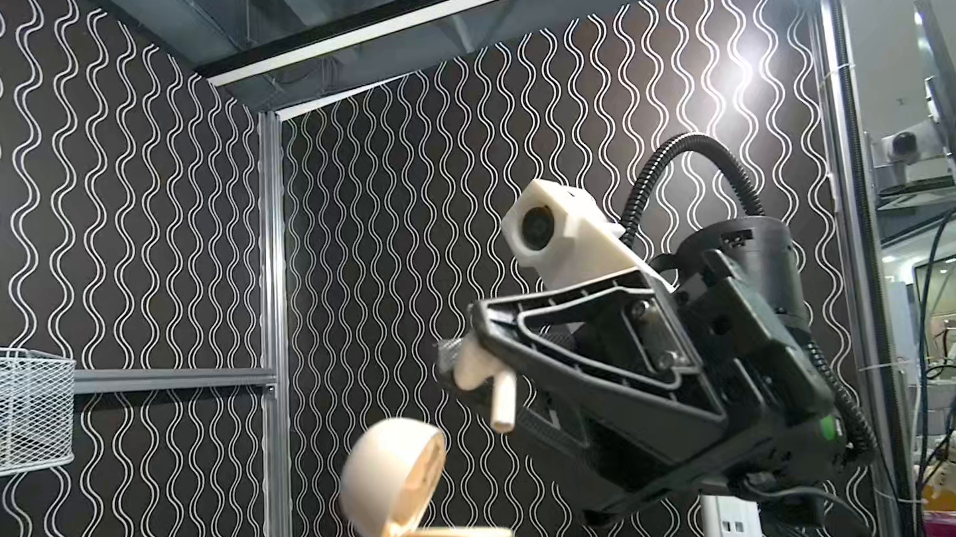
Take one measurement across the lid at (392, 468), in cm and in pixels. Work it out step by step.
Real size ≈ 2.5 cm
Edge pixels: (362, 536), (415, 420)
Size in the image = √((415 - 362)² + (536 - 420)²) = 128 px
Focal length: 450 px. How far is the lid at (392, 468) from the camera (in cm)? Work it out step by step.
Depth = focal length × real size / size in the image = 450 × 2.5 / 128 = 8.8 cm
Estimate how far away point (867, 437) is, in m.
0.217
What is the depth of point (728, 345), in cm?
14.5
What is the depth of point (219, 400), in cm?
83.3
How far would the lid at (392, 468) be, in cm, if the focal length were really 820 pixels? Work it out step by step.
Depth = focal length × real size / size in the image = 820 × 2.5 / 128 = 16.0 cm
